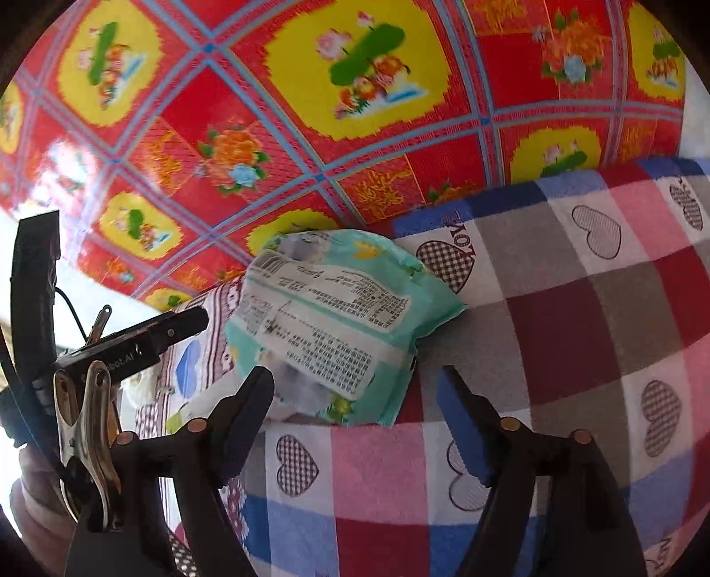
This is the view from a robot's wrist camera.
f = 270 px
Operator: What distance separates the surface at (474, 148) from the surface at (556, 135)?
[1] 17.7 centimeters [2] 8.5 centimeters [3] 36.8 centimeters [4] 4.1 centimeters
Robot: [2] 8.5 centimeters
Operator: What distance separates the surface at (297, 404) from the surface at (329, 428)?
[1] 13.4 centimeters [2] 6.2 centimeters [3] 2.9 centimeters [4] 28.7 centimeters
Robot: [2] 6.2 centimeters
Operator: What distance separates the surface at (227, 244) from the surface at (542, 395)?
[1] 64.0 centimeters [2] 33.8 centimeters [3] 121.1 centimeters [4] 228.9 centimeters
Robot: [2] 33.8 centimeters
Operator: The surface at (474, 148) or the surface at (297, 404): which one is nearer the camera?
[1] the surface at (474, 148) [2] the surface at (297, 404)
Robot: [2] the surface at (297, 404)
